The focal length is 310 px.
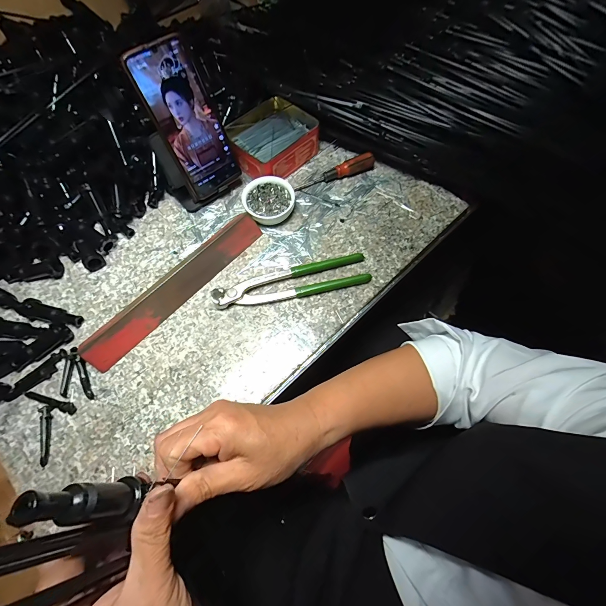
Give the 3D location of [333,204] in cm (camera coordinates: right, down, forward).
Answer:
(4.5, -14.7, 45.5)

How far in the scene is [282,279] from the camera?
40.0 cm

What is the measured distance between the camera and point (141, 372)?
355 millimetres

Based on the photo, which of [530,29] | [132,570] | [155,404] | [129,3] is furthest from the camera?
[129,3]

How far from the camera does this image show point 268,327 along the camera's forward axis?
37.6cm

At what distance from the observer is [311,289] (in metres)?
0.387

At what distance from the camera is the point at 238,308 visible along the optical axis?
0.386m

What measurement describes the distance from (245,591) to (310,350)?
1.031ft

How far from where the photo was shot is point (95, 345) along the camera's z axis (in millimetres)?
344

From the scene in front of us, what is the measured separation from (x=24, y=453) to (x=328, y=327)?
35.3cm

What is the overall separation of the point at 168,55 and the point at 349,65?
0.238 metres

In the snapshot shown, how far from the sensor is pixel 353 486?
29.1cm

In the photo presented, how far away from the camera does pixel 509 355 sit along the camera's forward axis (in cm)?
28.7

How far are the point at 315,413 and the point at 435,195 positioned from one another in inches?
14.92

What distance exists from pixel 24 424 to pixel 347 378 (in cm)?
35.3

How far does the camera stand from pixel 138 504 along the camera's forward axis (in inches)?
7.03

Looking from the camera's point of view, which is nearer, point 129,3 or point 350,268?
point 350,268

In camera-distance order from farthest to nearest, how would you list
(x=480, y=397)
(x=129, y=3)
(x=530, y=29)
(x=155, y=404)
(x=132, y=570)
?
1. (x=129, y=3)
2. (x=530, y=29)
3. (x=155, y=404)
4. (x=480, y=397)
5. (x=132, y=570)

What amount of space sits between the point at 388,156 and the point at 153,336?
1.369 feet

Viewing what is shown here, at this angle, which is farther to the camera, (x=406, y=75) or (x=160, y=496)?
(x=406, y=75)

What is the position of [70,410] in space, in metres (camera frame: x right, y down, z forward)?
(-0.254, 0.118, 0.335)

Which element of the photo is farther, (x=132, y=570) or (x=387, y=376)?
(x=387, y=376)

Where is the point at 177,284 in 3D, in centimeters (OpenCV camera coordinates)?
(-15.6, -2.3, 38.1)
